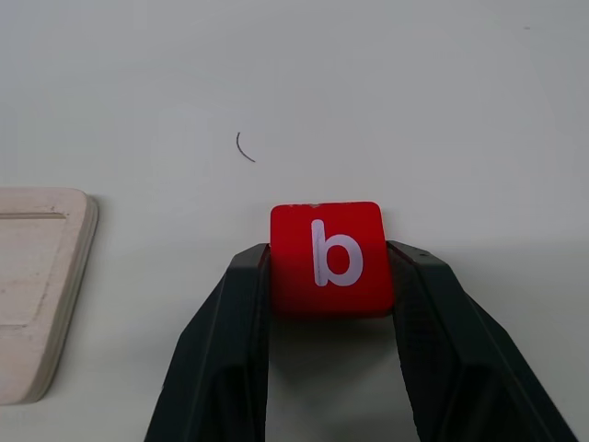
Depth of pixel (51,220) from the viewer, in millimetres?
Approximately 113 mm
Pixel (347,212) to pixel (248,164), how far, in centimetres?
Approximately 4.4 cm
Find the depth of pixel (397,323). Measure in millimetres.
Approximately 85 mm
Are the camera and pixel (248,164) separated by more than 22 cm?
No
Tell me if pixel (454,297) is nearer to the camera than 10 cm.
Yes
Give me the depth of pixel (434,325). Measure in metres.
Approximately 0.066 m
